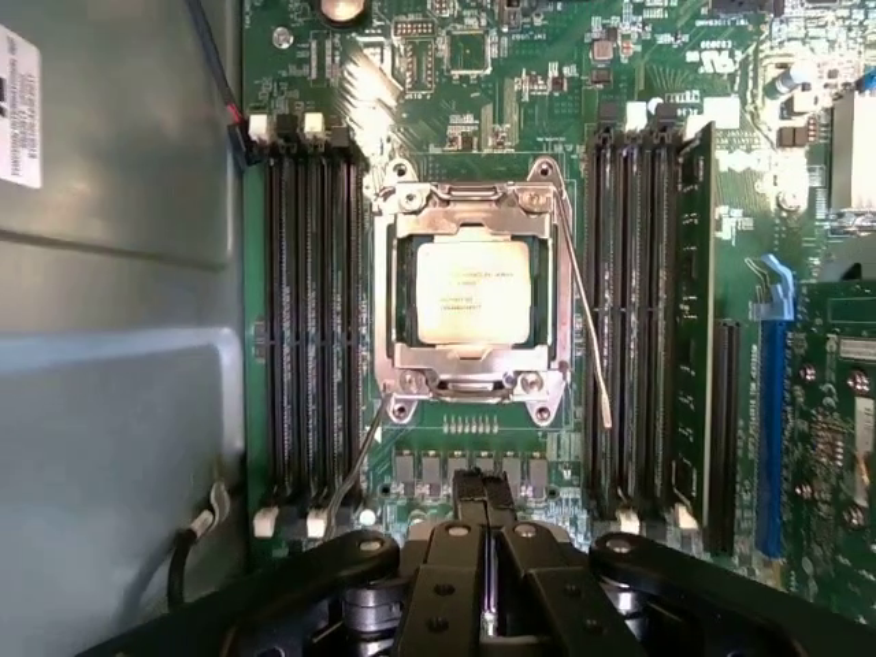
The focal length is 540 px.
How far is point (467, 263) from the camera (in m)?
0.201
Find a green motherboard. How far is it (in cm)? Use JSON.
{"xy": [466, 81], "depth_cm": 20.6}
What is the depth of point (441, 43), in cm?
20.6
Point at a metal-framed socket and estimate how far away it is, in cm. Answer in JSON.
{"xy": [474, 382], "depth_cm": 20.4}
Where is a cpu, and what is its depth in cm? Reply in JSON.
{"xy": [474, 288], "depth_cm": 20.1}
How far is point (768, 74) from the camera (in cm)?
20.0
